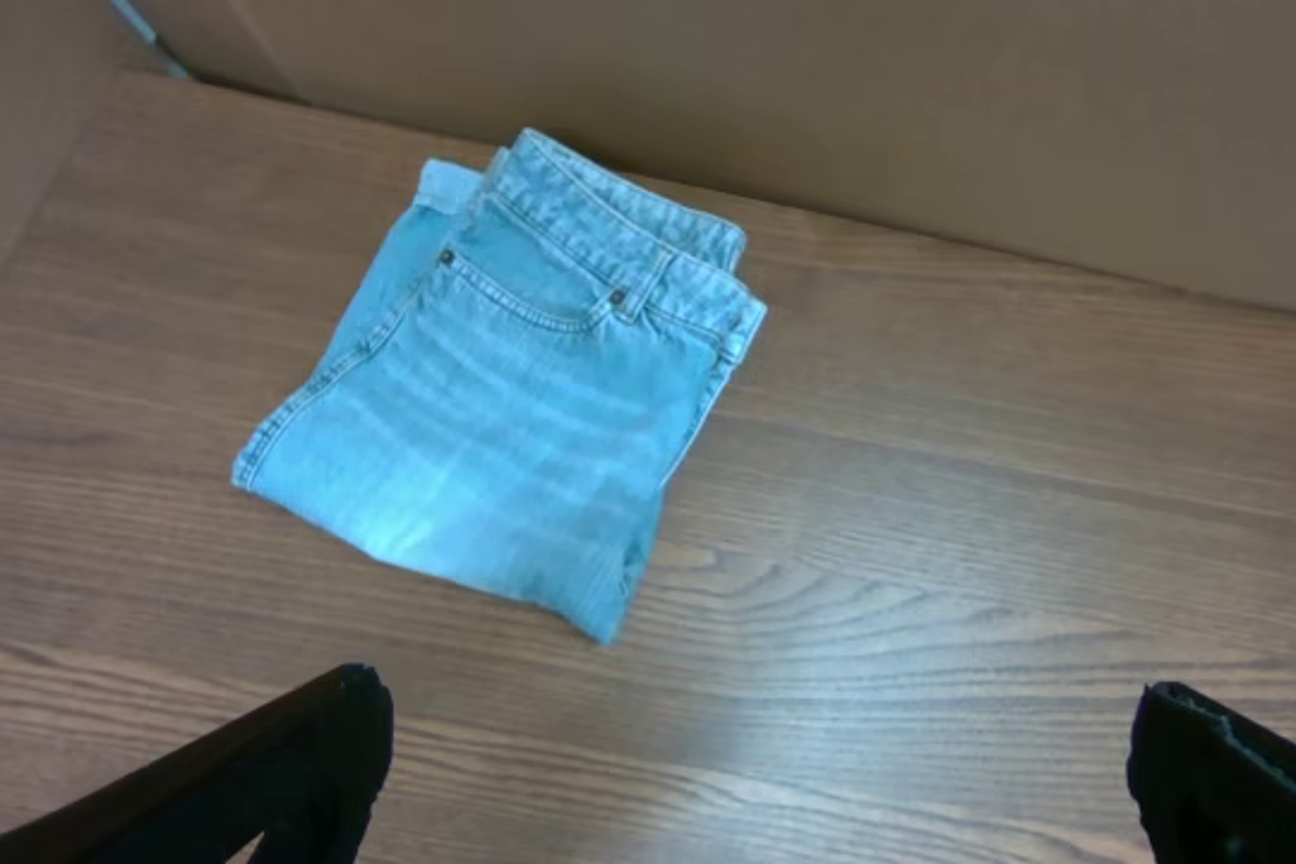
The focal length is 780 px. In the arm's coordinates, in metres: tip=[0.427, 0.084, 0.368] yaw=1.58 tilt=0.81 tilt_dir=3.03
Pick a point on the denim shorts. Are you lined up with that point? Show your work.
Denim shorts: at (478, 440)
Going straight down, the gripper lands at: (678, 711)
Error right in the image ≈ -0.123 m
Error up in the image ≈ 0.148 m
Image right, in the arm's axes = (cos(yaw), sin(yaw)) = (cos(1.58), sin(1.58)) = (-0.009, 1.000)
Image up, in the arm's axes = (-sin(yaw), cos(yaw)) = (-1.000, -0.009)
Move = error right × image right + error up × image up = -0.123 × (-0.009, 1.000) + 0.148 × (-1.000, -0.009) = (-0.147, -0.124) m
New position = tip + move = (0.427, 0.084) + (-0.147, -0.124) = (0.280, -0.040) m
Distance to move = √((-0.147)² + (-0.124)²) = 0.192 m
Lined up (within 0.02 m)? 0.192 ≥ 0.02, so no
